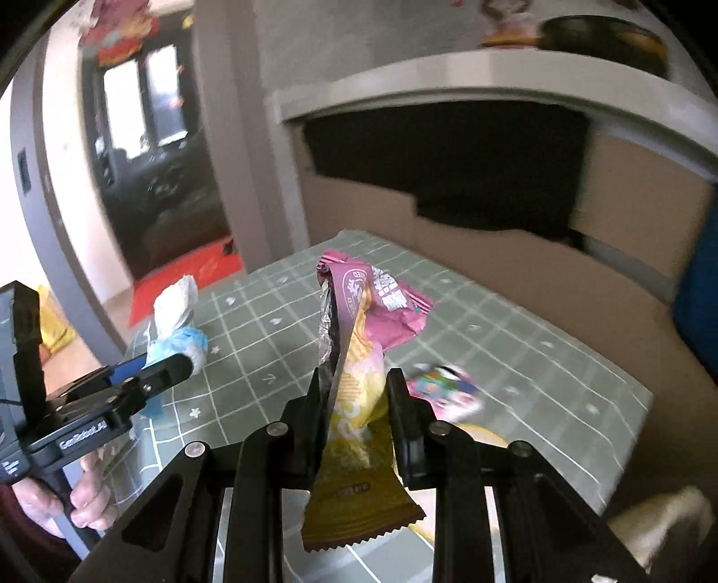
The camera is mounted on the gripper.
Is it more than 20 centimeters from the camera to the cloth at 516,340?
Yes
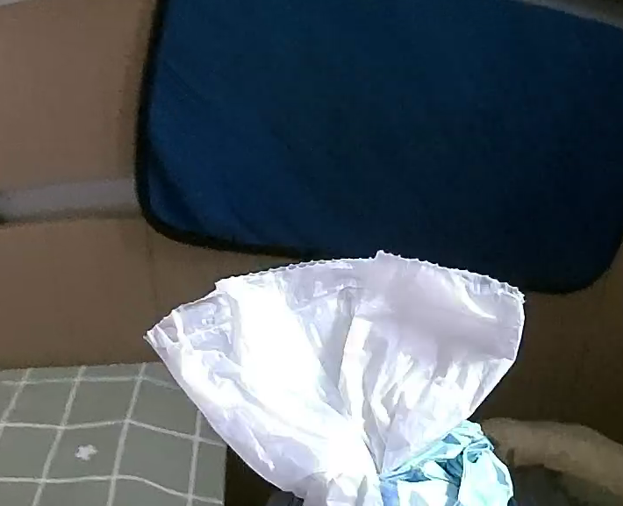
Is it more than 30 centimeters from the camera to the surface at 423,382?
No
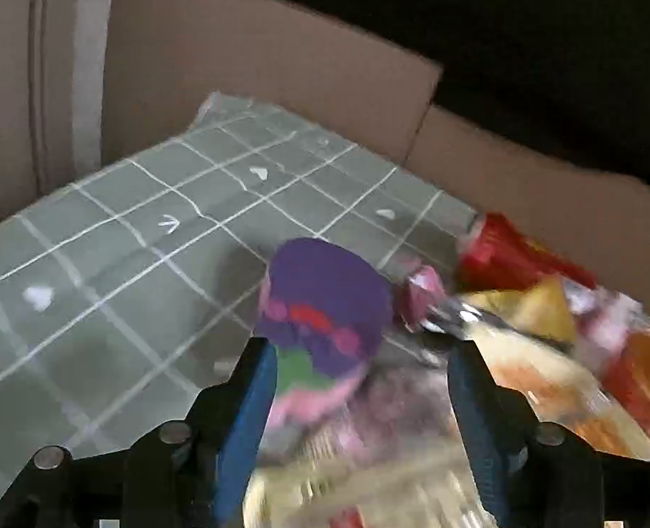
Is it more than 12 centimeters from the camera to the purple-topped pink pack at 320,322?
Yes
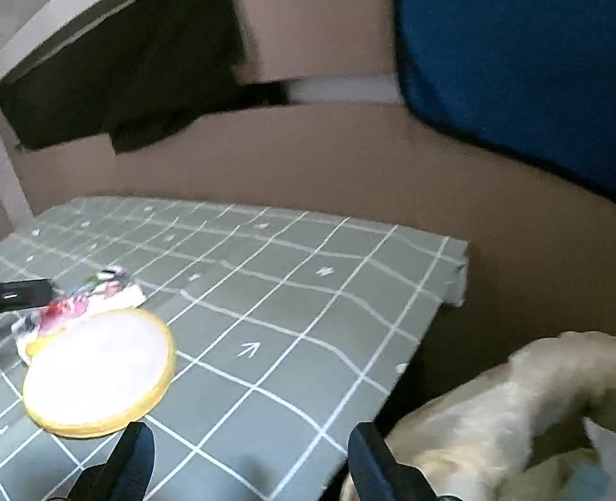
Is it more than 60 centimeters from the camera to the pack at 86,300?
No
